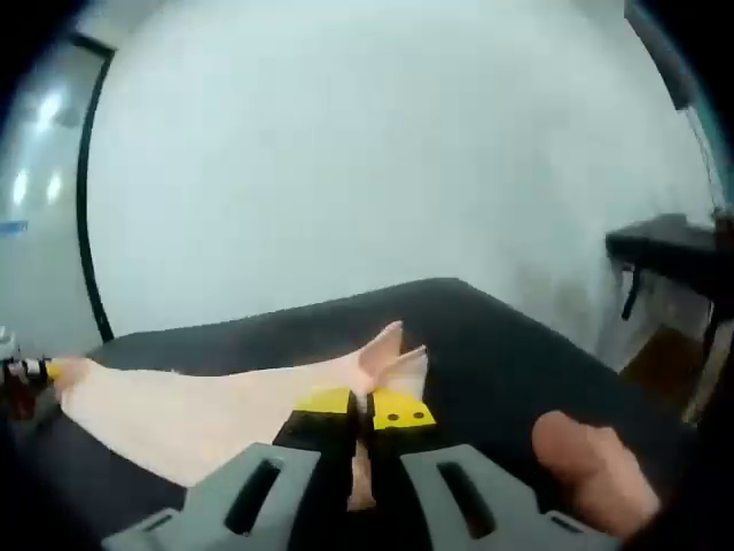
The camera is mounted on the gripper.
nearer item, the spot at pixel (208, 103) vs the spot at pixel (319, 362): the spot at pixel (319, 362)
the spot at pixel (389, 103)-the spot at pixel (325, 413) closer to camera: the spot at pixel (325, 413)
the spot at pixel (392, 433) z-depth: 2.7 inches
3D dist the spot at pixel (389, 103) to the spot at pixel (325, 413): 21.4 inches
point-to-point distance the spot at pixel (208, 103)–the spot at pixel (529, 303): 40.2 inches
the spot at pixel (544, 351) observed depth: 7.3 inches
depth reading for the spot at pixel (529, 303): 21.3 inches
